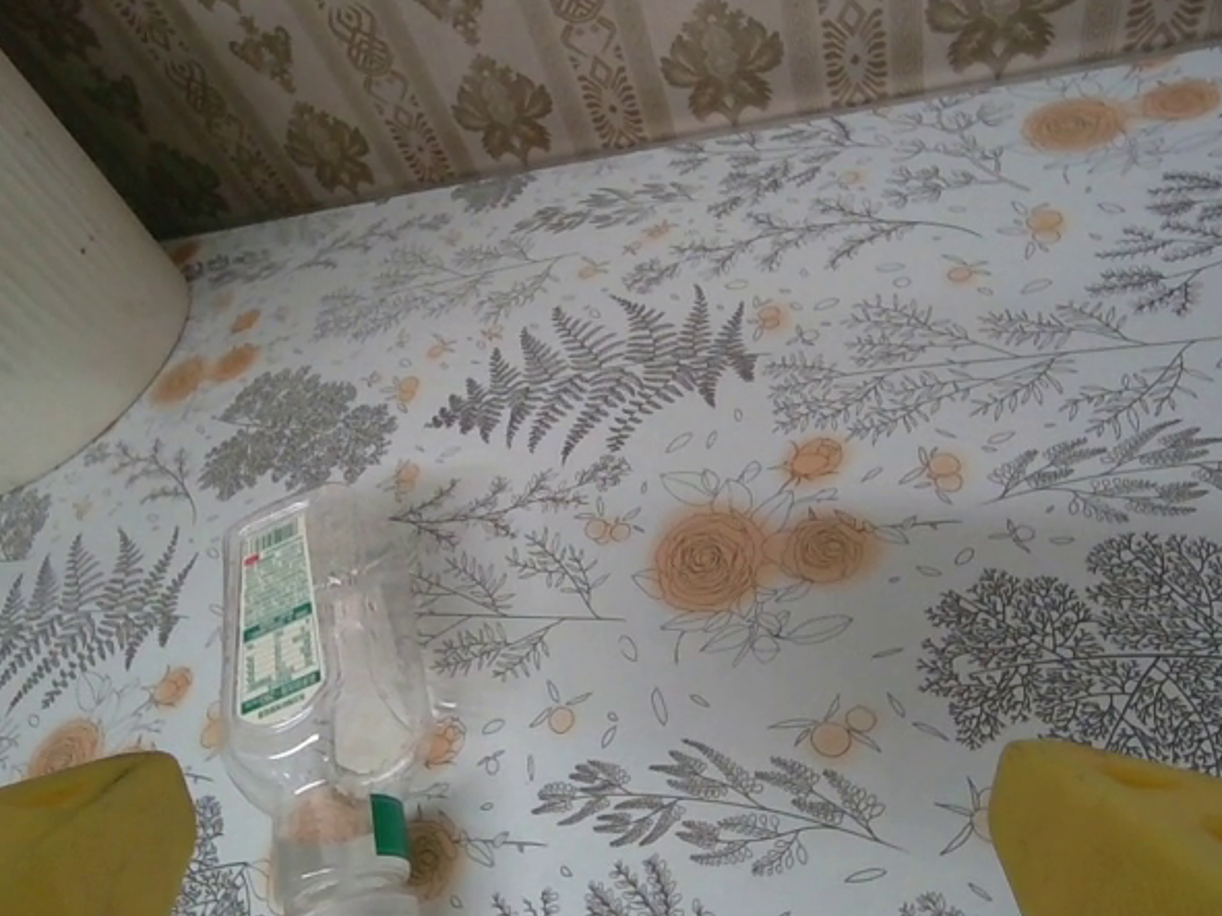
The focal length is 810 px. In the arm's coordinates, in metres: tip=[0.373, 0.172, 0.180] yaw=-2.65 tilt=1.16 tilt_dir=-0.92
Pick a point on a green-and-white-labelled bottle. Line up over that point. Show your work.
Green-and-white-labelled bottle: pixel (309, 644)
Spot straight below the gripper: below the picture
Gap right in the picture ≈ -0.130 m
Gap up in the picture ≈ 0.092 m
Picture right, in the arm's axes = (cos(yaw), sin(yaw)) = (cos(-2.65), sin(-2.65)) = (-0.882, -0.472)
Picture up, in the arm's axes = (-sin(yaw), cos(yaw)) = (0.472, -0.882)
Move = gap right * picture right + gap up * picture up = -0.130 * (-0.882, -0.472) + 0.092 * (0.472, -0.882) = (0.158, -0.020) m
Goal = tip + move = (0.373, 0.172) + (0.158, -0.020) = (0.531, 0.152) m
Distance to move = sqrt(0.158^2 + (-0.020)^2) = 0.159 m
Already lined up (within 0.02 m)? 0.159 >= 0.02, so no
